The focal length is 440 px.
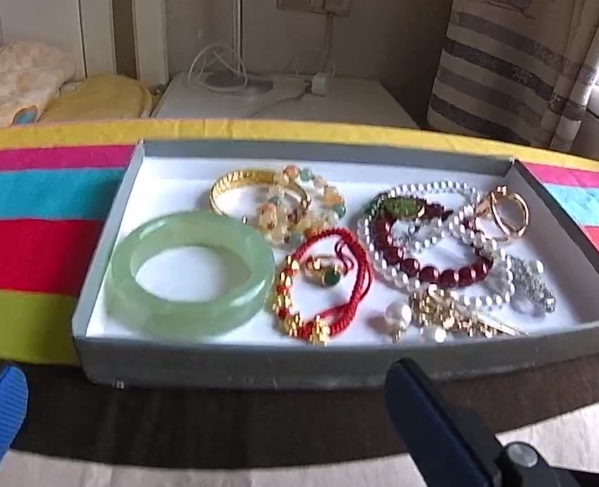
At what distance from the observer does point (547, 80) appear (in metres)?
0.65

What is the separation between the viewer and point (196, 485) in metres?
0.13

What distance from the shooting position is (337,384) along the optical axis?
0.17m

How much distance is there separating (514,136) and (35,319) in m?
0.82

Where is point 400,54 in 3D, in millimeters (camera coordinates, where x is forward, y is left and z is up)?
(1002, -272, 464)

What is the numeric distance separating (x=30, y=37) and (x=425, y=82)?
995mm

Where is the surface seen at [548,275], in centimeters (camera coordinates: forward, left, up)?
(25.3, -16.6, -2.0)

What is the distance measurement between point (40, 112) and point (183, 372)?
0.78 metres

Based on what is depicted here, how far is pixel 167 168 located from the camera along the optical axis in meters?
0.27

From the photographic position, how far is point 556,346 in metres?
0.18

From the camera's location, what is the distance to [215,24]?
0.91m

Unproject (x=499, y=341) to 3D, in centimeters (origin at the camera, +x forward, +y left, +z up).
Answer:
(16.8, -8.6, -4.0)

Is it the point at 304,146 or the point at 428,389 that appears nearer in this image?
the point at 428,389

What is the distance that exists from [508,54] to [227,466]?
2.630 feet

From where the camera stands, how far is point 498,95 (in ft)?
2.36

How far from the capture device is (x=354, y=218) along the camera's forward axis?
0.27m

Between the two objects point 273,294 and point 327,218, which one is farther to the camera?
point 327,218

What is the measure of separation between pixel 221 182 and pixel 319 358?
0.493 feet

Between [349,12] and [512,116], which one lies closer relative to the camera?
[512,116]

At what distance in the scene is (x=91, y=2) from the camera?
2.614 feet

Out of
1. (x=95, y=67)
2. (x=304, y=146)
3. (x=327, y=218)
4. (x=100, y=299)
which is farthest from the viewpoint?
(x=95, y=67)

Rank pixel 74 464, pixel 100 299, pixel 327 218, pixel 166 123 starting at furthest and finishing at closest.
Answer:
1. pixel 166 123
2. pixel 327 218
3. pixel 100 299
4. pixel 74 464

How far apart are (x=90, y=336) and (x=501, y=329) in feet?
0.64
